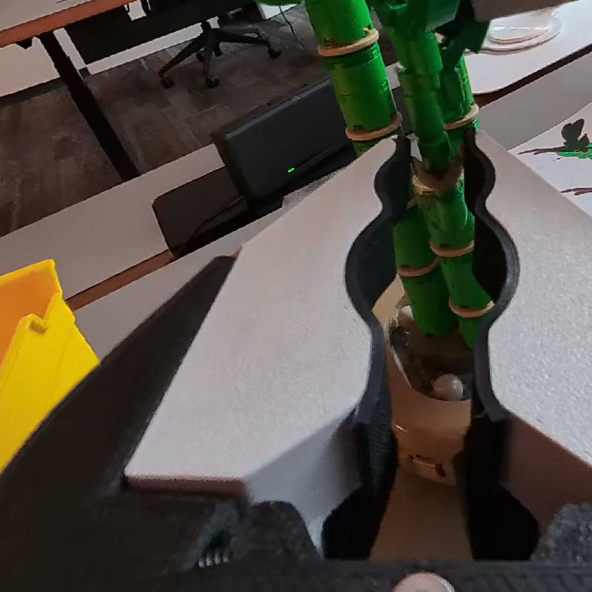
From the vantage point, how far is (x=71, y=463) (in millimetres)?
78

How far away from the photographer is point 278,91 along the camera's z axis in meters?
2.855

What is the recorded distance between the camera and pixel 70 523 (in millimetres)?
72

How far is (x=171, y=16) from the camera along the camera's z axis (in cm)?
152.2

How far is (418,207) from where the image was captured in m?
0.158

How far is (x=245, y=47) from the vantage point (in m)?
3.669

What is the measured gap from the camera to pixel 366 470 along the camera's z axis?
81 millimetres
